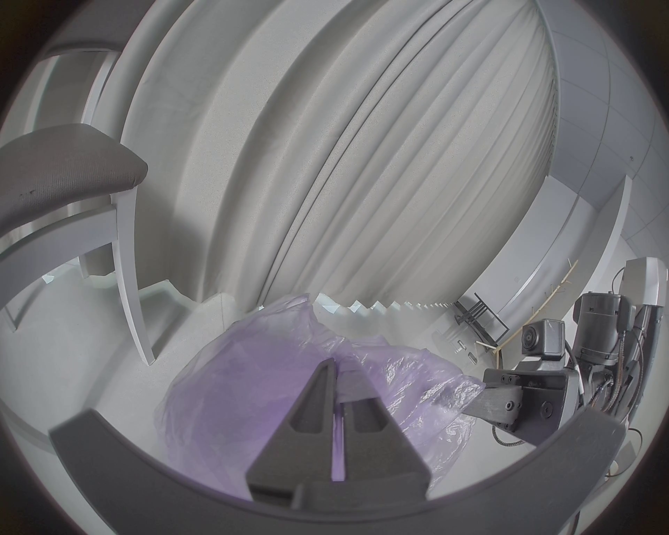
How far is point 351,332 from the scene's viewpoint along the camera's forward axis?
32.35 inches

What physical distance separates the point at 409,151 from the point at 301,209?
0.369 metres

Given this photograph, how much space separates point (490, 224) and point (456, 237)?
0.578m

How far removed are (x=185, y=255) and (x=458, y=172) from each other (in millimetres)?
1014

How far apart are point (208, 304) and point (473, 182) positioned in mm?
1235

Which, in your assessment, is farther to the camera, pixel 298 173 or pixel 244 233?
pixel 244 233

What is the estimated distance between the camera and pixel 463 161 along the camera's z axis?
550 mm

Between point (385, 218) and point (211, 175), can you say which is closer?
point (211, 175)

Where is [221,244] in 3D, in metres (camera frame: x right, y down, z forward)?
(-0.301, -0.064, 0.436)

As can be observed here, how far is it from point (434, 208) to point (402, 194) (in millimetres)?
198

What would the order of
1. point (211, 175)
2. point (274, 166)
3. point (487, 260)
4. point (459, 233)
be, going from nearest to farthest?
point (211, 175)
point (274, 166)
point (459, 233)
point (487, 260)

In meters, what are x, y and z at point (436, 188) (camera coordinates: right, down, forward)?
(0.398, -0.311, 0.610)

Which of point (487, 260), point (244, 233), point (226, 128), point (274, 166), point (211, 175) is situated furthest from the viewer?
point (487, 260)

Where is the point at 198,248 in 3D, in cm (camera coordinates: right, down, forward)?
(-34.4, -5.1, 39.2)

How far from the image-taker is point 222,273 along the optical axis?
0.517 metres

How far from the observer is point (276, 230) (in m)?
0.440

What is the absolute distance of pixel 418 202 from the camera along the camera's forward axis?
2.095 ft

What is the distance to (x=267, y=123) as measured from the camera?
11.70 inches

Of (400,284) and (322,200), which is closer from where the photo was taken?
(322,200)

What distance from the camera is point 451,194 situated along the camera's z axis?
0.682 metres

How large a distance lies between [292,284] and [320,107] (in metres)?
0.506

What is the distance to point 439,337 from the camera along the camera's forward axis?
129.0cm

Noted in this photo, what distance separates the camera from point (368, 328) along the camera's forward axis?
0.913m
